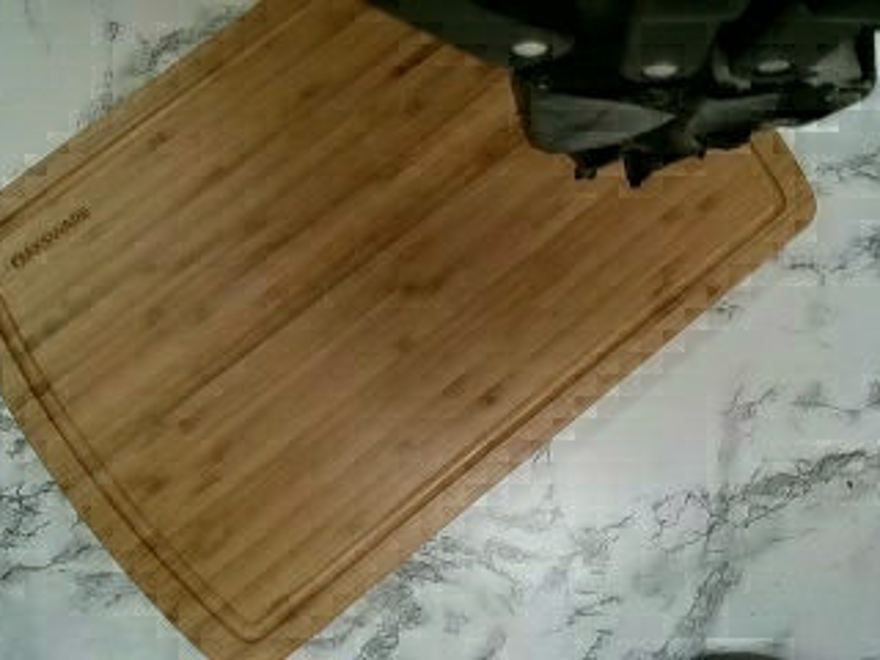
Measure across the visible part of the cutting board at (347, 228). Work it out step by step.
Real span ≈ 29.3 cm
Opposite edges: (197, 46), (530, 449)
Span in pixels = sqrt((530 - 197)^2 + (449 - 46)^2) = 523 px
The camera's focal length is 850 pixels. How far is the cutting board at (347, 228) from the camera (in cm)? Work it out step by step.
Distance = focal length * real span / span in pixels = 850 * 29.3 / 523 = 47.6 cm
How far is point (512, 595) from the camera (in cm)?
44.5
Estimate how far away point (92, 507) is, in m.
0.441
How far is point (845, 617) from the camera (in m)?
0.447
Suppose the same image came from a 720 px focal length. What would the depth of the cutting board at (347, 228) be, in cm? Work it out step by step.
Distance = focal length * real span / span in pixels = 720 * 29.3 / 523 = 40.3 cm
